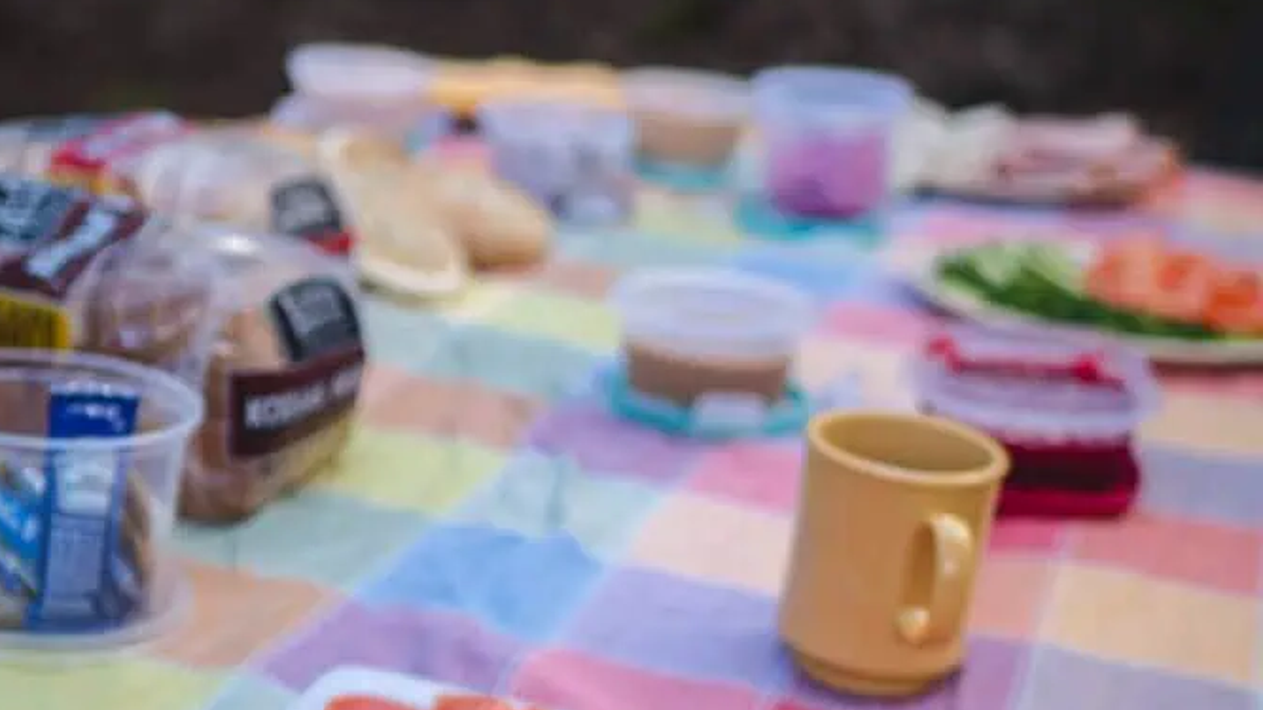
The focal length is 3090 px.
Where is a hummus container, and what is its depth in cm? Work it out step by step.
Position in the image: (709, 334)
Edges: (622, 328), (798, 341)
Span in pixels = sqrt((798 - 622)^2 + (341 - 328)^2) = 176 px
True span: about 8.2 cm
Distance from the camera = focal length * true span / span in pixels = 3090 * 8.2 / 176 = 144.0 cm
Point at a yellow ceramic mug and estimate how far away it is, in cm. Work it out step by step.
Position in the image: (887, 548)
Edges: (858, 692), (915, 415)
Span in pixels = sqrt((915 - 858)^2 + (692 - 415)^2) = 283 px
True span: about 10.7 cm
Distance from the camera = focal length * true span / span in pixels = 3090 * 10.7 / 283 = 116.8 cm
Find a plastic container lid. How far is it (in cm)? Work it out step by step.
Position in the image: (1036, 387)
Edges: (915, 372), (1159, 402)
Span in pixels = sqrt((1159 - 915)^2 + (402 - 372)^2) = 246 px
True span: about 11.1 cm
Distance from the camera = focal length * true span / span in pixels = 3090 * 11.1 / 246 = 139.4 cm
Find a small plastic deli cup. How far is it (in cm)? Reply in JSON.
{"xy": [40, 493], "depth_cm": 114.9}
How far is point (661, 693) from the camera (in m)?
1.18
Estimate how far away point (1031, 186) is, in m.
1.88
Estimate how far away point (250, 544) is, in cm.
126.7
